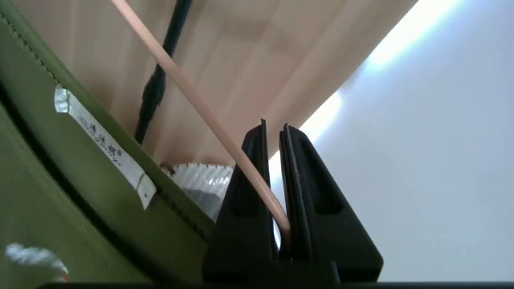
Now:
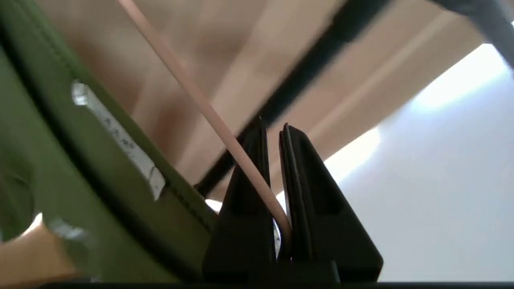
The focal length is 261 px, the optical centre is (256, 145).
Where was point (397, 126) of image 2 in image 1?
[356, 87]
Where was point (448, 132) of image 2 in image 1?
[397, 87]
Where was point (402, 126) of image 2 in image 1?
[359, 86]
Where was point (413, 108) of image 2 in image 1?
[367, 69]
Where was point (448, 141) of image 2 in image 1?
[398, 95]
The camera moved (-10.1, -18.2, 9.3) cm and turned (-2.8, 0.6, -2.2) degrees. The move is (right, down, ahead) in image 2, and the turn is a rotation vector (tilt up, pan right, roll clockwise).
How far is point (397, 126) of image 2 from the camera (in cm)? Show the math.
Match in image 1: (356, 87)
Lens distortion: small
Without the rotation = (356, 87) rotated by (2.8, -0.6, 2.2) degrees = (356, 78)
Shift in y = 78 - 126 = -48 px
Pixels from centre = 78 - 145 = -67 px
Depth = (focal length · move down - pixels from centre · move ahead) / shift = (261 · (-18.2) - (-67) · 9.3) / (-48) = (-4750.2 - (-623.1)) / (-48) = -4127.1 / (-48) = 86.0 cm
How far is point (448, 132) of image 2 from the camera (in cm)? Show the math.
Match in image 1: (397, 87)
Lens distortion: small
Without the rotation = (397, 87) rotated by (2.8, -0.6, 2.2) degrees = (397, 79)
Shift in y = 79 - 132 = -53 px
Pixels from centre = 79 - 145 = -66 px
Depth = (focal length · move down - pixels from centre · move ahead) / shift = (261 · (-18.2) - (-66) · 9.3) / (-53) = (-4750.2 - (-613.8)) / (-53) = -4136.4 / (-53) = 78.0 cm
